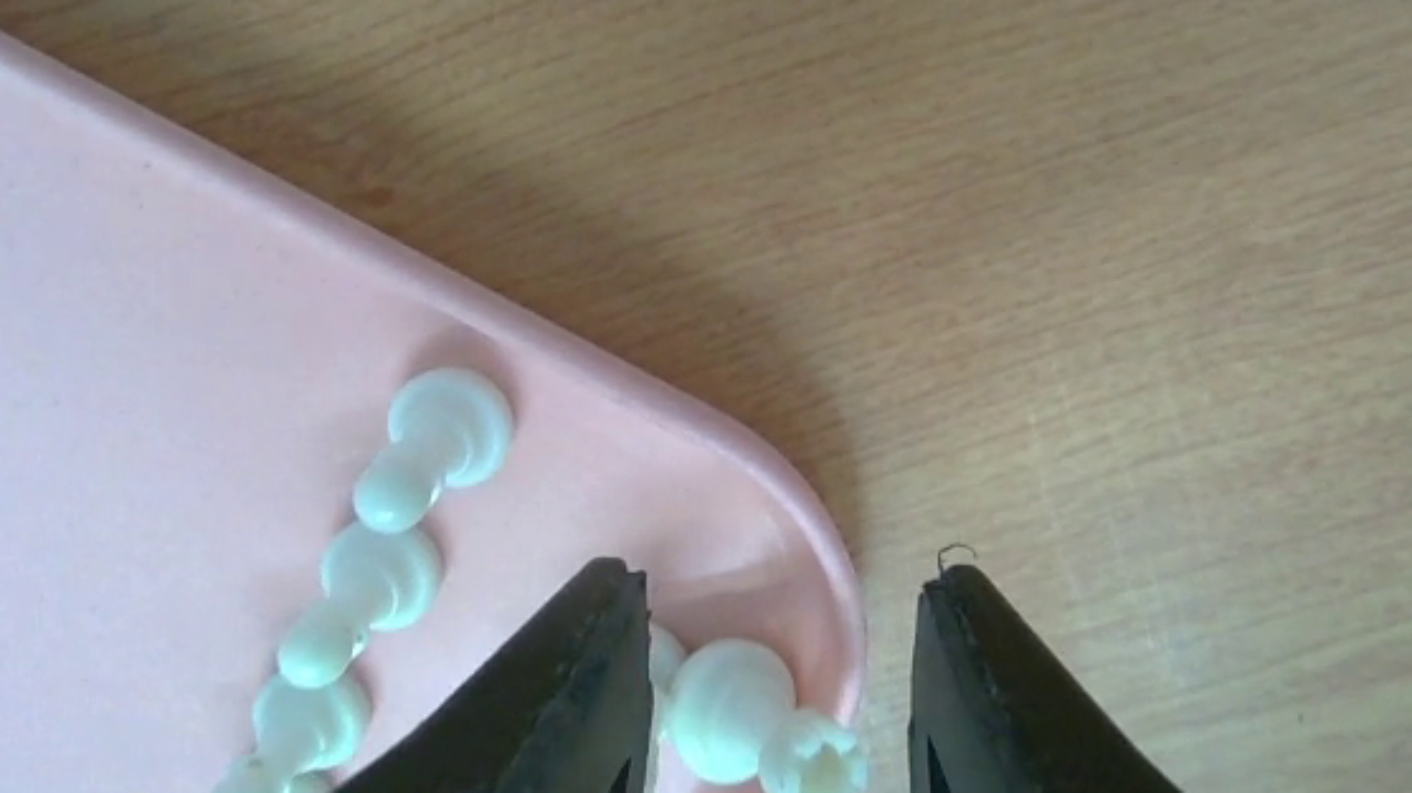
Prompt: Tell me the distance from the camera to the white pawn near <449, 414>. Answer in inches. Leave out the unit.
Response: 4.9

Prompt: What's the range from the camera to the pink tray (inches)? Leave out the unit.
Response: 5.1

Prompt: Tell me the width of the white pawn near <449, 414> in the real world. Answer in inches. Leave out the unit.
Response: 0.5

